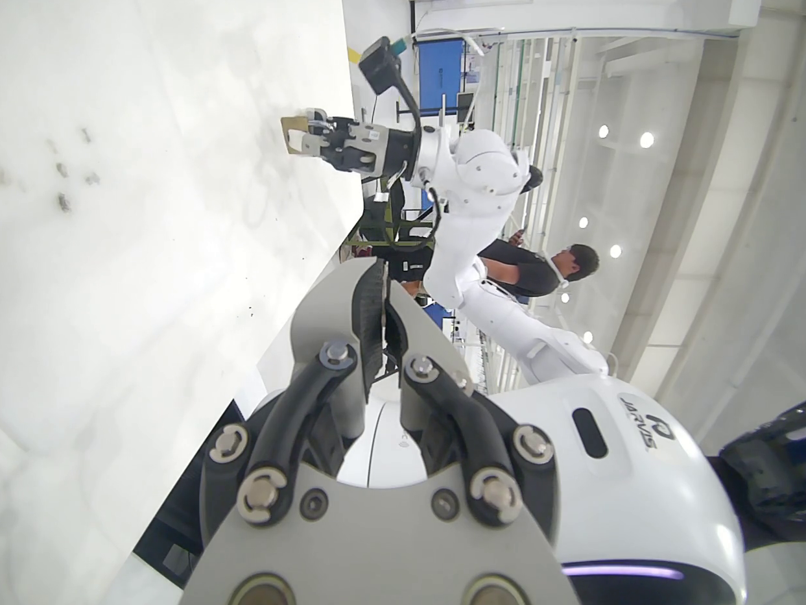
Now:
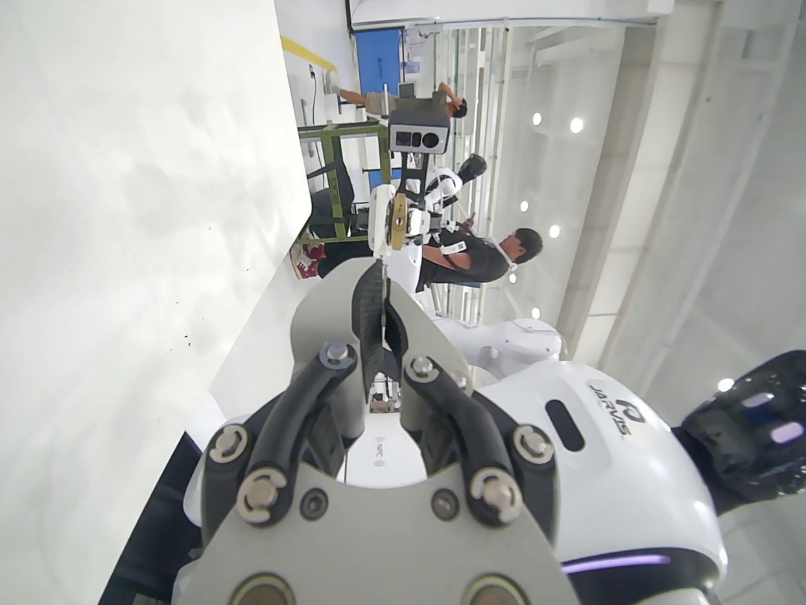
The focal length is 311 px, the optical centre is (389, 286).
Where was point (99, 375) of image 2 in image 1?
[180, 324]
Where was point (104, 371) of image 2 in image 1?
[184, 321]
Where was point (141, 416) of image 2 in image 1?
[207, 364]
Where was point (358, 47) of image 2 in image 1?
[420, 57]
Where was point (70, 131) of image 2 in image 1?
[177, 127]
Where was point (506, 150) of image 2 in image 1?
[567, 163]
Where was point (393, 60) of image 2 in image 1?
[455, 70]
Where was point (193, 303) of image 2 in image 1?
[256, 279]
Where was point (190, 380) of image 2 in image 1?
[247, 344]
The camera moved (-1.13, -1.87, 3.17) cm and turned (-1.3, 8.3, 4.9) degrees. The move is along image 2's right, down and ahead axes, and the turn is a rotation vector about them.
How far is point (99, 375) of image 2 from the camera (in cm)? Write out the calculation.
Match in image 1: (180, 324)
Lens distortion: too large to triangulate
Depth by eye ≈ 20.5 cm
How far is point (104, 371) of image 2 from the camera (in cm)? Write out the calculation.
Match in image 1: (184, 321)
Lens distortion: too large to triangulate
Depth by eye ≈ 20.9 cm
